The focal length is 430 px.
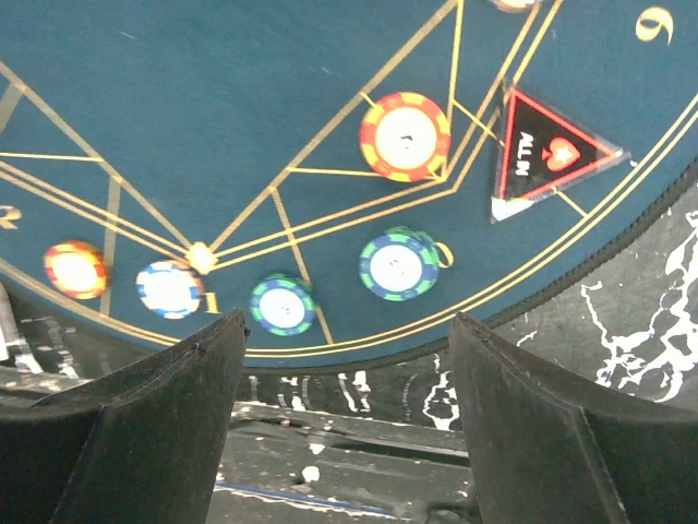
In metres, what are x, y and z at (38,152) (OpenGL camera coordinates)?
(-0.194, 0.071, -0.263)

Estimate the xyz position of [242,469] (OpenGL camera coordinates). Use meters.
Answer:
(-0.092, -0.174, -0.364)

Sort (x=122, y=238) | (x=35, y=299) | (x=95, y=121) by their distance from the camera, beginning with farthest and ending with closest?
(x=35, y=299), (x=122, y=238), (x=95, y=121)

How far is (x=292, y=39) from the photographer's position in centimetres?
21.2

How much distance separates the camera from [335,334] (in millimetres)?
280

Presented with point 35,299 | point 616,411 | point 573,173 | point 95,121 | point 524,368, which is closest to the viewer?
point 616,411

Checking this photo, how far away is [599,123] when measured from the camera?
20.3cm

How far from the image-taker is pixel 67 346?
33.6cm

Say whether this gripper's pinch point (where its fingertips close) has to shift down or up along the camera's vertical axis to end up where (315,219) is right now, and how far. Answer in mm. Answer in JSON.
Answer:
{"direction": "up", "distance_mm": 47}

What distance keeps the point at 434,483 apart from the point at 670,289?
0.703 feet

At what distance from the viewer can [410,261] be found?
0.231m

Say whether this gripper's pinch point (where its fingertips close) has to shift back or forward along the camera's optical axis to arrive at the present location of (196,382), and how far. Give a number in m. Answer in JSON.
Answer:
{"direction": "back", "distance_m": 0.046}

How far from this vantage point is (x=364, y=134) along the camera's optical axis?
0.202 metres

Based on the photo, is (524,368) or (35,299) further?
(35,299)

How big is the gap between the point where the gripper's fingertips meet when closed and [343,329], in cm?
13.0

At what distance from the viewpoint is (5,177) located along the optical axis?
10.83 inches

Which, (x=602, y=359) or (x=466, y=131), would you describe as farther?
(x=602, y=359)

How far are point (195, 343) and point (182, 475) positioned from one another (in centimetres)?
3.1

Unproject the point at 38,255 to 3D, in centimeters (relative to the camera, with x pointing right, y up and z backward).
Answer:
(-21.8, 0.7, -29.7)

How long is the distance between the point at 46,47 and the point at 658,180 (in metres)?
0.332

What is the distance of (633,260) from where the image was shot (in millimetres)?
231

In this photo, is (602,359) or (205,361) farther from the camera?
(602,359)

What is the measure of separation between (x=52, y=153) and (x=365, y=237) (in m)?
0.201

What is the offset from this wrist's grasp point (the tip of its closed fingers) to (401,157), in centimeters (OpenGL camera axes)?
(2.6, 7.1, -5.4)

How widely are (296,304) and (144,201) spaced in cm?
11.4

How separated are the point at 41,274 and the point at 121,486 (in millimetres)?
298

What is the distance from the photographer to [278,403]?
0.320 meters
